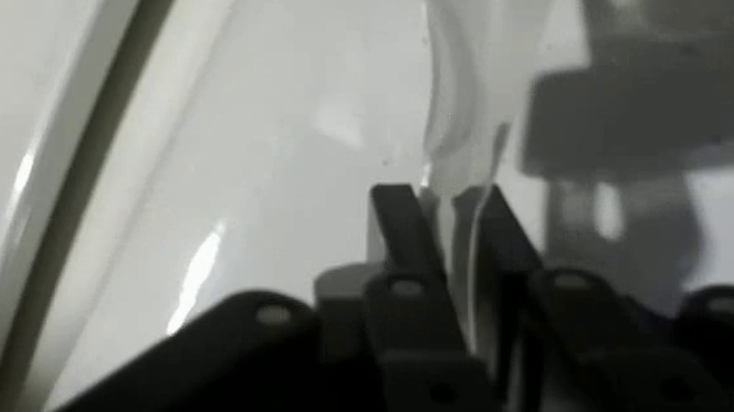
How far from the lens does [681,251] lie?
0.689 ft

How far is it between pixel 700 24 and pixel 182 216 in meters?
0.124

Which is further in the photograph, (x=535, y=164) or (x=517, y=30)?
(x=535, y=164)

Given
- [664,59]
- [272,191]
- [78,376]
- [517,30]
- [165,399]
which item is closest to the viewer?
[165,399]

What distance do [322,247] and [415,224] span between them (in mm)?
71

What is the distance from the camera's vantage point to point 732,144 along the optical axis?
202 mm

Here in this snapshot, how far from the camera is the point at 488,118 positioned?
0.583 ft

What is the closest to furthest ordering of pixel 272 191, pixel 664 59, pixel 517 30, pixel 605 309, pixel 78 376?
pixel 605 309
pixel 517 30
pixel 664 59
pixel 272 191
pixel 78 376

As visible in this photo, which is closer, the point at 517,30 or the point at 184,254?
the point at 517,30

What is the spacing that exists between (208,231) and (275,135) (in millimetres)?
30

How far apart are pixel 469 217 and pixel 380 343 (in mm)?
54

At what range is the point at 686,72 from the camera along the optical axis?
0.198 m

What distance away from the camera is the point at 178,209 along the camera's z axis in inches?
9.15

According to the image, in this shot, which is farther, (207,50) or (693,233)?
(207,50)

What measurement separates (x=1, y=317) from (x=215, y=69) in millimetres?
103

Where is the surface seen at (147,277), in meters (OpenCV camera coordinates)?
(-0.056, 0.018, 0.239)

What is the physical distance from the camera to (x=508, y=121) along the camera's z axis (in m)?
0.179

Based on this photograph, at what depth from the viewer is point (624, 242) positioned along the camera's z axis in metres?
0.211

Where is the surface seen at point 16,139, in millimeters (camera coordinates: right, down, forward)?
(-96, -18, 252)

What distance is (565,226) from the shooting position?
211 mm

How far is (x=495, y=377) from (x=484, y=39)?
0.061 m

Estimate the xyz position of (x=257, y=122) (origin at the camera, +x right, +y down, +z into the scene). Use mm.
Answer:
(-26, -20, 221)

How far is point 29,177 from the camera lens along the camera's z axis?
0.813ft
